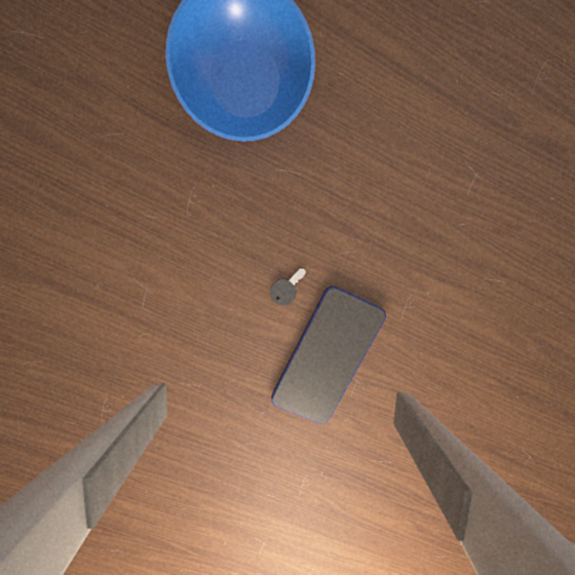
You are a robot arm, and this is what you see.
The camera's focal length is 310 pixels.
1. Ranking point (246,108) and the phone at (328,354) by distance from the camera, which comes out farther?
The phone at (328,354).
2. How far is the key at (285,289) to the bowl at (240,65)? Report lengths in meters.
My estimate is 0.206 m.
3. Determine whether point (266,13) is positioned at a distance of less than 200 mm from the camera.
Nope.
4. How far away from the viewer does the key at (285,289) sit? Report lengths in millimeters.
Around 316 mm.
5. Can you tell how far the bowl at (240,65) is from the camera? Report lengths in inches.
Approximately 10.6 in.
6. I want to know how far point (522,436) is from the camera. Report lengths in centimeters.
About 37.4 cm.
